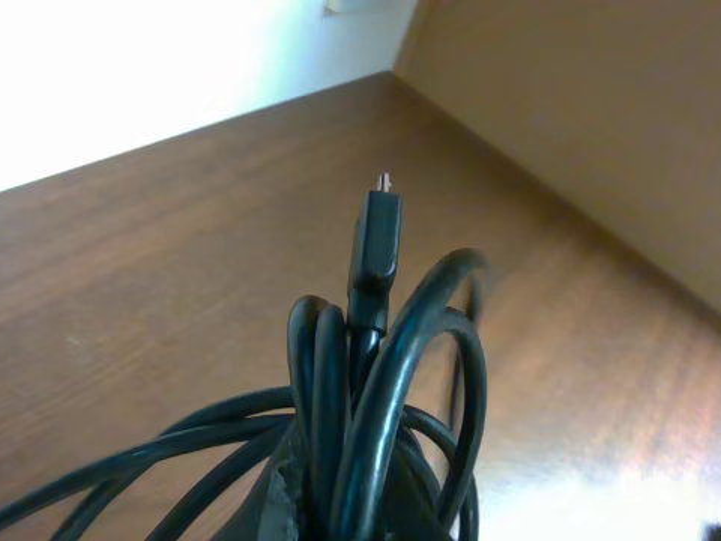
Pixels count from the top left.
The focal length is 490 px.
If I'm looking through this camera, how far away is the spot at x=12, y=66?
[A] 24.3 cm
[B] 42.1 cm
[B]

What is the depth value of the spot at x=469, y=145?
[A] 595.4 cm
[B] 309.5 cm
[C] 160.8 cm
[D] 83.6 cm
[D]

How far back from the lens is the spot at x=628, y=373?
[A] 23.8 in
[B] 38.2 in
[A]

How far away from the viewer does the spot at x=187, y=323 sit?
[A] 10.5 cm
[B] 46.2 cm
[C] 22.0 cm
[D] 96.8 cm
[B]

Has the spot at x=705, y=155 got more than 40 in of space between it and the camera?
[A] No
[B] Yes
[A]

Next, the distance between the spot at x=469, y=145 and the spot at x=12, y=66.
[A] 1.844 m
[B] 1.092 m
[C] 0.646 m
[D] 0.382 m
[C]

